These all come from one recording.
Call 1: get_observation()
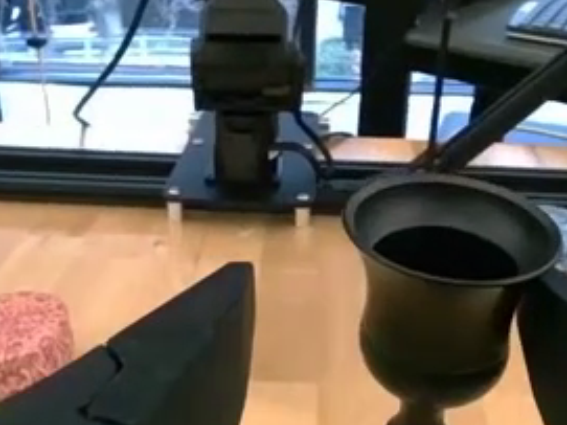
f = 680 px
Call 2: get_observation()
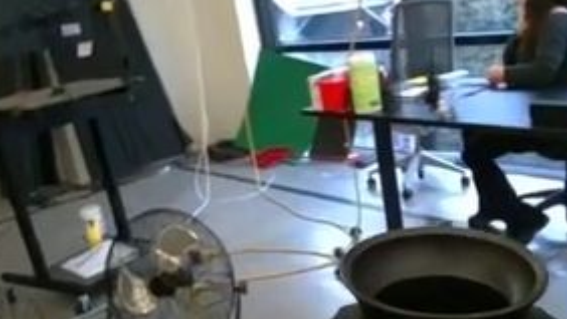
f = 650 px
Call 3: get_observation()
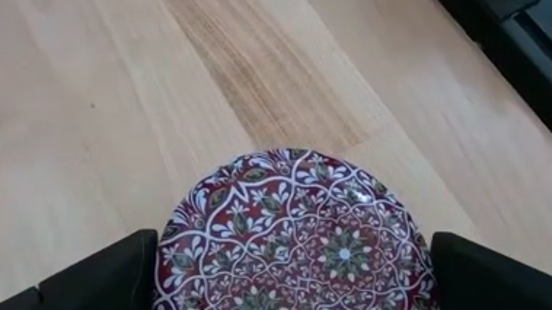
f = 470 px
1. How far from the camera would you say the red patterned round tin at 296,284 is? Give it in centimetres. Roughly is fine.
In this image, the depth of the red patterned round tin at 296,284 is roughly 10 cm.
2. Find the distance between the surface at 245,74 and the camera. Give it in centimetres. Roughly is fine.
Relative to the camera, the surface at 245,74 sits at a depth of 17 cm.
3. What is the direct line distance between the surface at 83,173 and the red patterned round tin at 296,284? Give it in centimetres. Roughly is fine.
The actual distance between the surface at 83,173 and the red patterned round tin at 296,284 is close to 8 cm.
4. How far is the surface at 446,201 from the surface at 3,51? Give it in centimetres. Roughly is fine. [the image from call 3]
Taking depth into account, the surface at 446,201 and the surface at 3,51 are 16 cm apart.
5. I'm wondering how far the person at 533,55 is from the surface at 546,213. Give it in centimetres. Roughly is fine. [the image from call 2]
Going straight from the surface at 546,213 to the person at 533,55 covers 108 cm.
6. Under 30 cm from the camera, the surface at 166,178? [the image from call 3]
Yes.
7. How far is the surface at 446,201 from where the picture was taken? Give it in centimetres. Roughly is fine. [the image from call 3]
The camera sees the surface at 446,201 at a depth of 16 cm.
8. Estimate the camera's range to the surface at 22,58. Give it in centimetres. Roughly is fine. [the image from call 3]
From where the picture was taken, the surface at 22,58 is about 16 cm away.
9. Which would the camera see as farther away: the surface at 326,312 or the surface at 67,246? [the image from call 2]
Seen from the camera, of the surface at 326,312 and the surface at 67,246 the further one is the surface at 67,246.
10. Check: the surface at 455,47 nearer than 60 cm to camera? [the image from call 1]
No.
